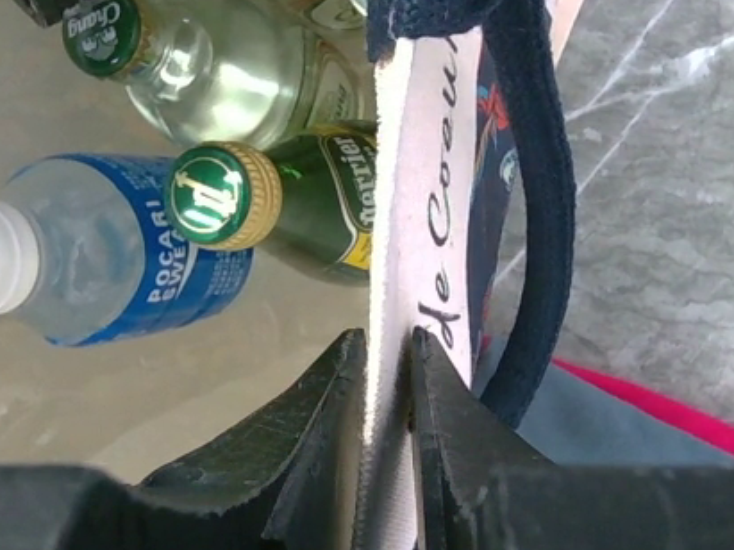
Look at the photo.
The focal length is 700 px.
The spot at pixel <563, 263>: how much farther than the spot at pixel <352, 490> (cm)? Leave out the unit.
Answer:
5.4
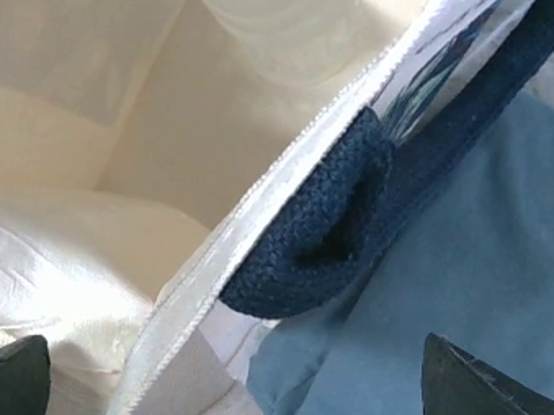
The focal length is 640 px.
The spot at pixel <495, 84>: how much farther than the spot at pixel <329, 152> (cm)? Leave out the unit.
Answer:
9.9
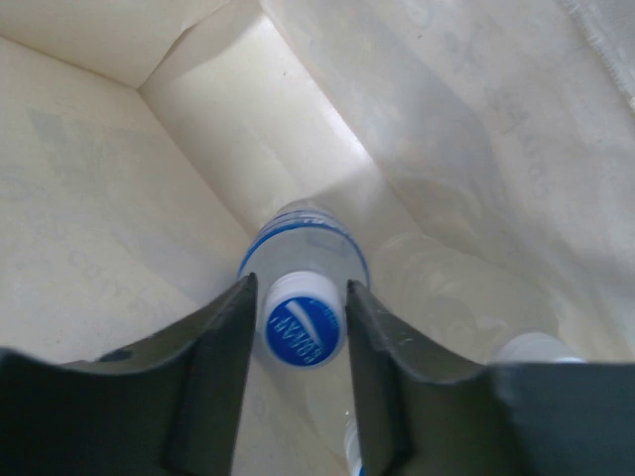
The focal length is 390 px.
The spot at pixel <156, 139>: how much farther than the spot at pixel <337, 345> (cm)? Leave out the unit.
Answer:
15.7
